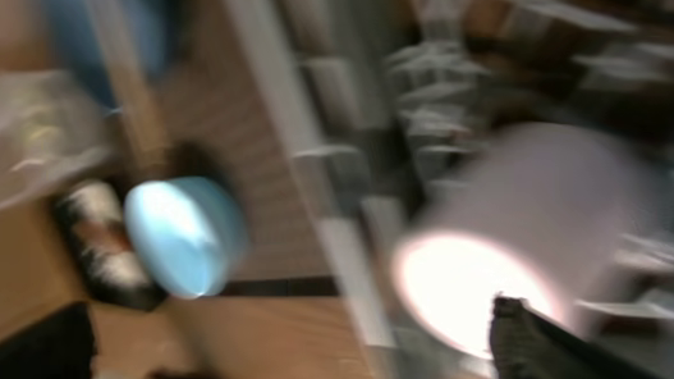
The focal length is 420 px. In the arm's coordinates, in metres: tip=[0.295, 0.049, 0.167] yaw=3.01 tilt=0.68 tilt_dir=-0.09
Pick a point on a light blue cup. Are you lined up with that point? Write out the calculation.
Light blue cup: at (207, 229)
Going straight down, the gripper lands at: (455, 175)
Error right in the picture ~ -0.198 m
Error up in the picture ~ -0.119 m
Picture right, in the arm's axes = (cos(yaw), sin(yaw)) = (cos(3.01), sin(3.01)) = (-0.991, 0.131)
Picture up, in the arm's axes = (-sin(yaw), cos(yaw)) = (-0.131, -0.991)
Move = error right * picture right + error up * picture up = -0.198 * (-0.991, 0.131) + (-0.119) * (-0.131, -0.991) = (0.212, 0.092) m
Goal = tip + move = (0.295, 0.049) + (0.212, 0.092) = (0.507, 0.141) m
Distance to move = sqrt(0.212**2 + 0.092**2) = 0.231 m
Lined up (within 0.02 m)? 0.231 >= 0.02, so no
